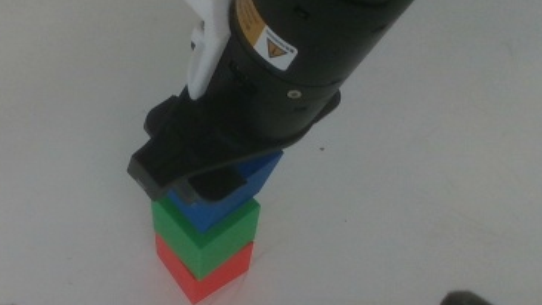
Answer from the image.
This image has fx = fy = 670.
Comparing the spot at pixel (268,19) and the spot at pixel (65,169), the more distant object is the spot at pixel (65,169).
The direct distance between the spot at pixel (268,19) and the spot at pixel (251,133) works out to 7.1 cm.
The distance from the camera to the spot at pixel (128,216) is 53.0 cm.
